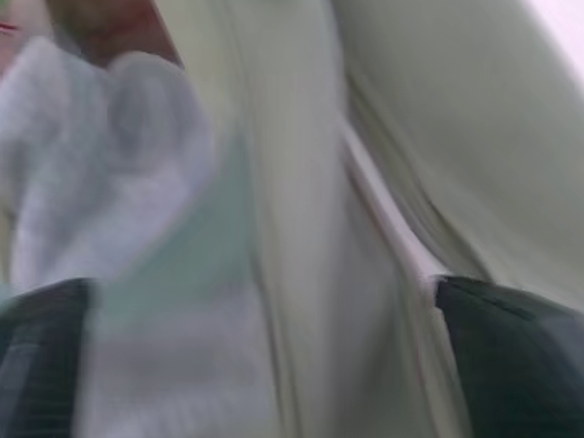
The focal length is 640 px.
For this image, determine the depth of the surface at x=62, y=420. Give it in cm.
7.5

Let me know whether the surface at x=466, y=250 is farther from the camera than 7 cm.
Yes

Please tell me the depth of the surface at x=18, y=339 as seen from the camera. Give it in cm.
7.1

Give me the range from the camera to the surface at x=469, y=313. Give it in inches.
3.6

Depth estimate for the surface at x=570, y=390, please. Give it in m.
0.070

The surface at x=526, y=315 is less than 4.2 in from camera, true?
Yes

